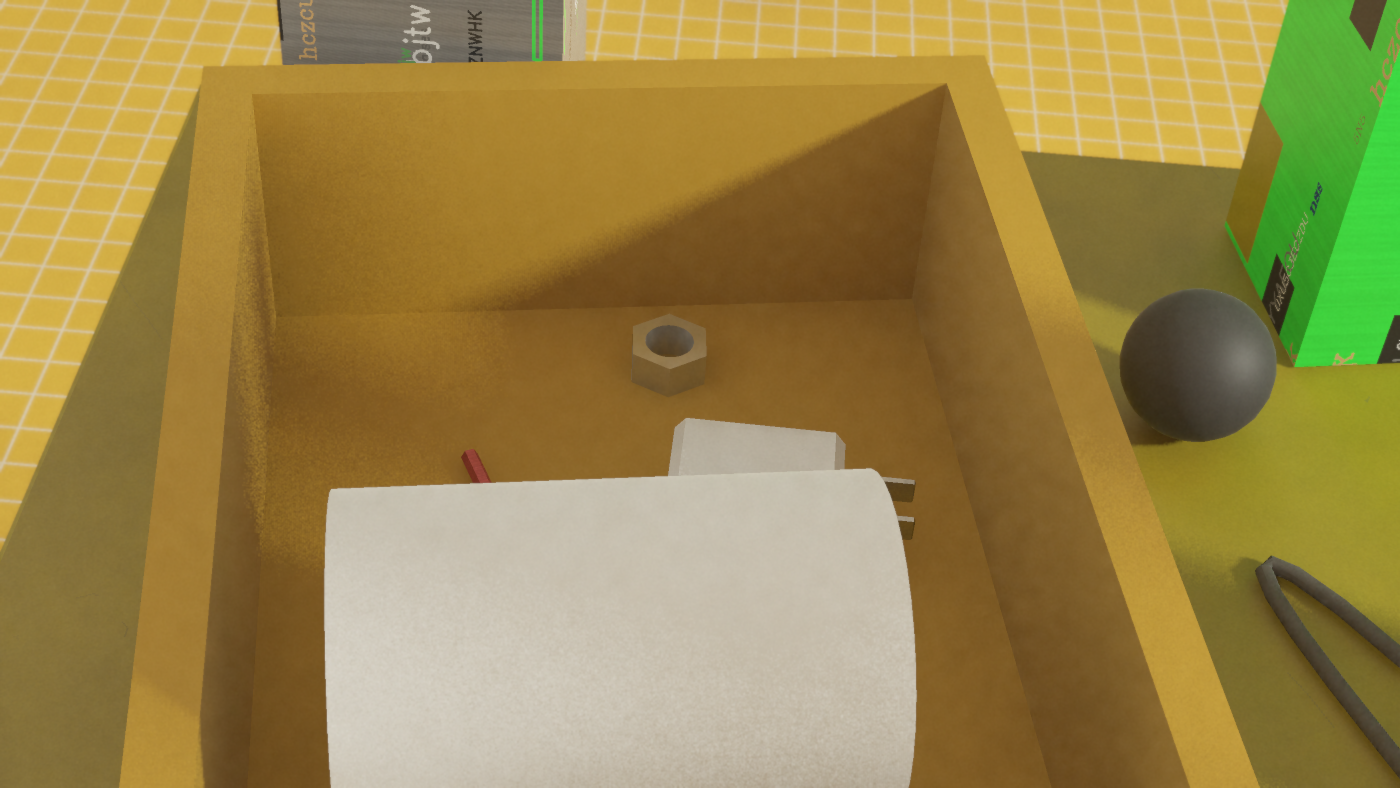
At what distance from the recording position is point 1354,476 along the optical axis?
54.3 centimetres

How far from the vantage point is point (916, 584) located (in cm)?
50.2

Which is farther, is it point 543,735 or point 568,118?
point 568,118

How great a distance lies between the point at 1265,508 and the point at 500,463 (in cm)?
19.5

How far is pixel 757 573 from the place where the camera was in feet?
1.218

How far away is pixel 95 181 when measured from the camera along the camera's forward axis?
79.69 inches

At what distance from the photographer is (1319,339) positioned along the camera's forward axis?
56.6 cm

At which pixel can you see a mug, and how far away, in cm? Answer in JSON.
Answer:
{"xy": [620, 634], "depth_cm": 36.5}

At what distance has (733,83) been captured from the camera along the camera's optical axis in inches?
20.77

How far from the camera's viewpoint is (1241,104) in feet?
7.331

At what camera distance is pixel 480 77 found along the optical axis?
52.3cm

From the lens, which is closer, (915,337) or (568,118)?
(568,118)

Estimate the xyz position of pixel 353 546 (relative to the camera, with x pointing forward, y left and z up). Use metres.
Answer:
(0.369, 0.061, -0.027)

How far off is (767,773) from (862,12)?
2.025m

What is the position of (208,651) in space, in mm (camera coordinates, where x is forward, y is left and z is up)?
(387, 91, -48)

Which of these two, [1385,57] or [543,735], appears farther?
[1385,57]

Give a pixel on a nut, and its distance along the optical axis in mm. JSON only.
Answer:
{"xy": [672, 342], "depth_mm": 556}

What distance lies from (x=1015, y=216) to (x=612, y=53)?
5.855 ft

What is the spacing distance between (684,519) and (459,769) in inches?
2.36
